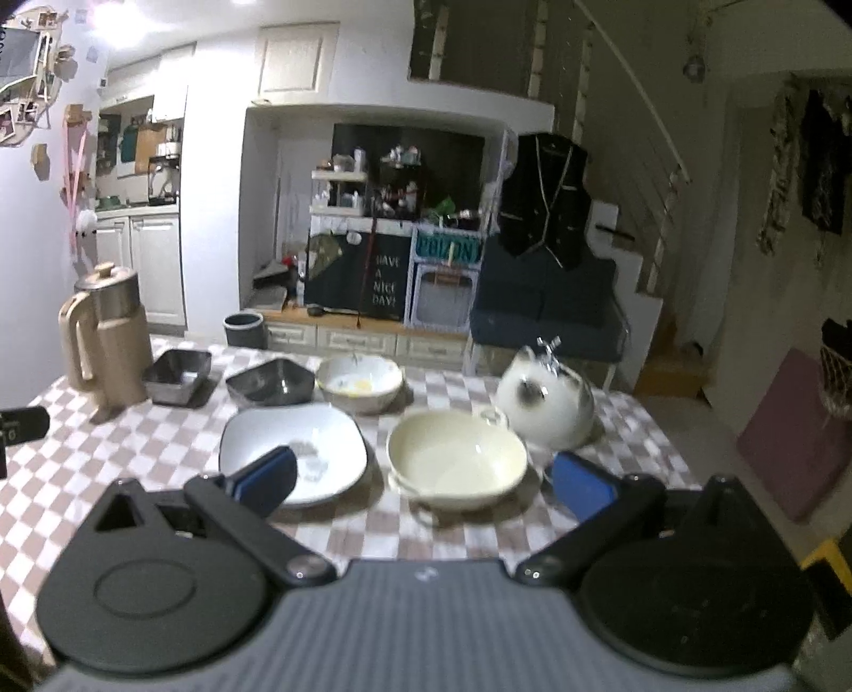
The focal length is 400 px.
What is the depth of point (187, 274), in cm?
216.5
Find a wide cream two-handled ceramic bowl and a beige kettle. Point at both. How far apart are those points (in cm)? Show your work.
Wide cream two-handled ceramic bowl: at (451, 460), depth: about 53.3 cm
Beige kettle: at (101, 323), depth: about 46.2 cm
Gap across the image: about 57.3 cm
Depth gap = 53.3 - 46.2 = 7.1 cm
Distance = sqrt(gap across the image^2 + depth gap^2) = sqrt(57.3^2 + 7.1^2) = 57.7 cm
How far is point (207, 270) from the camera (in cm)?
215.4
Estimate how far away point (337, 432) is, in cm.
52.9
